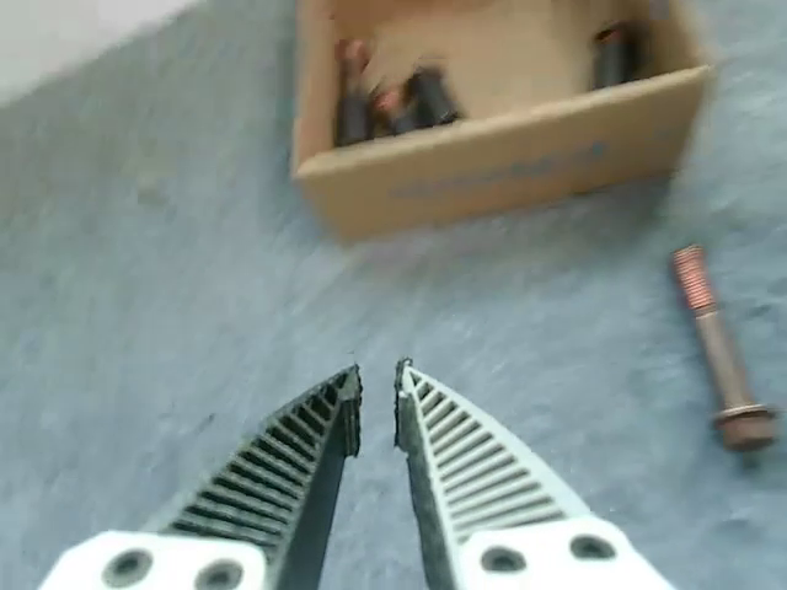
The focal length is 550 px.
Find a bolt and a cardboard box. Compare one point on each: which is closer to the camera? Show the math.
Bolt: at (716, 357), depth ≈ 19.0 cm
Cardboard box: at (492, 161), depth ≈ 21.7 cm
Comparison: 19.0 < 21.7
Closer: bolt
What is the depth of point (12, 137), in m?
0.390
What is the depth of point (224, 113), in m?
0.330
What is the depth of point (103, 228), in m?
0.318
